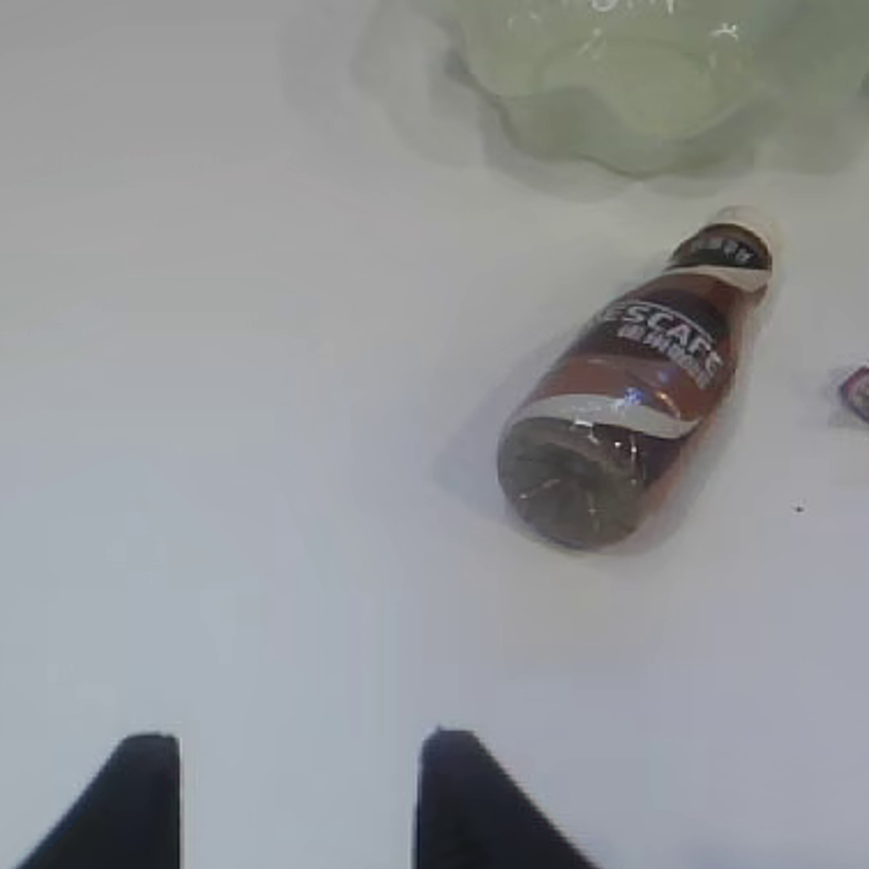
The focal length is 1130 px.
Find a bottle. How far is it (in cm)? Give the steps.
Location: (605, 432)
Edge pixels: (591, 323), (711, 421)
Size in pixels = √((711 - 591)² + (421 - 323)²) = 155 px
Actual size ≈ 5.3 cm
Depth = focal length × actual size / size in pixels = 1130 × 5.3 / 155 = 38.6 cm
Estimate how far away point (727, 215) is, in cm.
45.5
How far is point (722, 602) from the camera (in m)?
0.39
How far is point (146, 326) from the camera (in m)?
0.49
